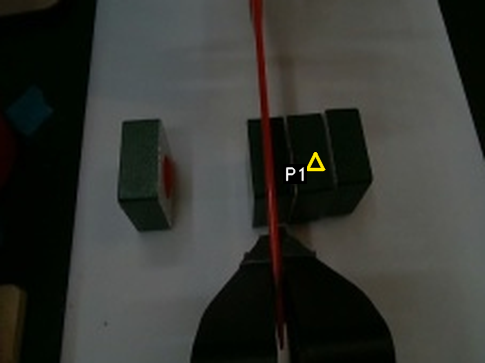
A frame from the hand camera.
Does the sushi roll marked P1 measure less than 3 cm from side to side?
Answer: Yes
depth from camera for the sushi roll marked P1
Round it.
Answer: 16 cm
